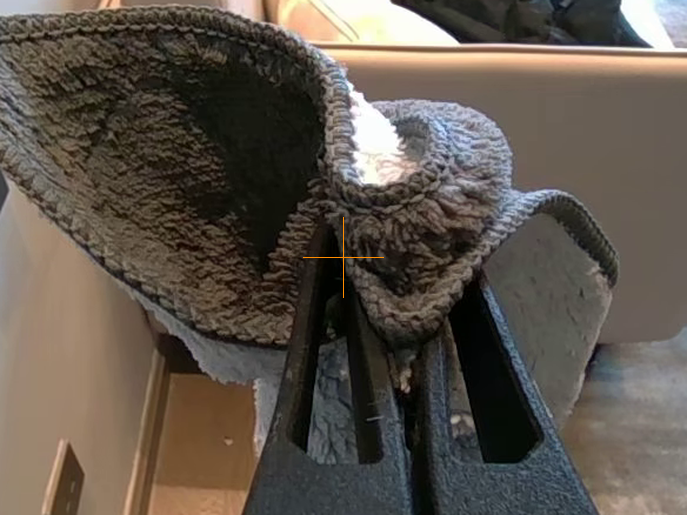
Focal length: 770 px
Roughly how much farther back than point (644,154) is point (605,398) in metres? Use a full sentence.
Along the depth axis, point (605,398) lies beyond point (644,154) by 0.40 m.

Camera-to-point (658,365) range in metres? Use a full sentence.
The camera is separated from point (658,365) by 1.37 m.

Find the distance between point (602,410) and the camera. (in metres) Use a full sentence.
By my estimate, point (602,410) is 1.31 m from the camera.

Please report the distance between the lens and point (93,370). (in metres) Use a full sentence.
Looking through the camera, point (93,370) is about 0.91 m away.

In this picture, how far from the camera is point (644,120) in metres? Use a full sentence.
The scene depth at point (644,120) is 0.88 m.

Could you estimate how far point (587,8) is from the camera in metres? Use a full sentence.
Point (587,8) appears at a camera distance of 1.21 m.

